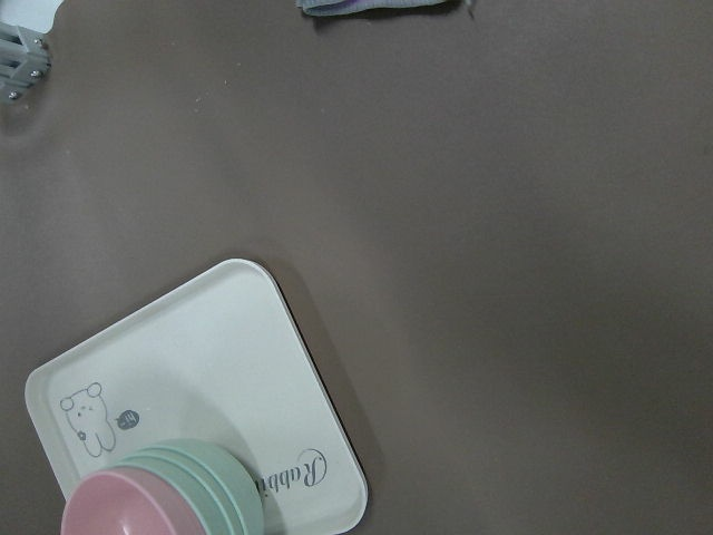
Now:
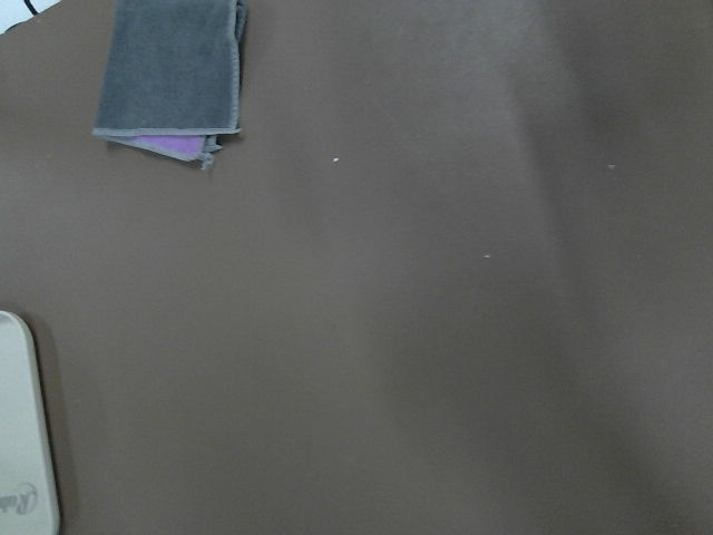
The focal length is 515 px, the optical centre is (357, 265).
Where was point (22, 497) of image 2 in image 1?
[307, 467]
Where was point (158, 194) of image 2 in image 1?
[403, 61]
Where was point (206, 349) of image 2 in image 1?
[518, 229]
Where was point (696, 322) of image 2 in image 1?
out of view
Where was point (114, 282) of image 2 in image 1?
[366, 187]
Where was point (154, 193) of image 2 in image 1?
[396, 62]
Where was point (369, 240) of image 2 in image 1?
out of view
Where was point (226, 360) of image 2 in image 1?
[551, 234]
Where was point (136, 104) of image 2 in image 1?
out of view
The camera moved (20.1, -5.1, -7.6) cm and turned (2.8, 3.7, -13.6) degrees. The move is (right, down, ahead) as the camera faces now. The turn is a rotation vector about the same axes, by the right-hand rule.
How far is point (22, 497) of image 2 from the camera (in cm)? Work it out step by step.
Match in image 1: (307, 467)
Lens distortion: small
With the camera's turn undone = (307, 467) rotated by (-2.8, -3.7, 13.6) degrees = (221, 477)
Parallax in x = 221 − 22 = 199 px
Pixels from centre = 221 − 357 = -136 px
Depth = (focal length × move right − pixels from centre × move ahead) / parallax = (515 × 20.1 − (-136) × (-7.6)) / 199 = (10351.5 − 1033.6) / 199 = 9317.9 / 199 = 46.8 cm
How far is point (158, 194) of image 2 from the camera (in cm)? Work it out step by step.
Match in image 1: (403, 61)
Lens distortion: small
With the camera's turn undone = (403, 61) rotated by (-2.8, -3.7, 13.6) degrees = (412, 103)
Parallax in x = 412 − 158 = 254 px
Pixels from centre = 412 − 357 = 55 px
Depth = (focal length × move right − pixels from centre × move ahead) / parallax = (515 × 20.1 − 55 × (-7.6)) / 254 = (10351.5 − (-418)) / 254 = 10769.5 / 254 = 42.4 cm
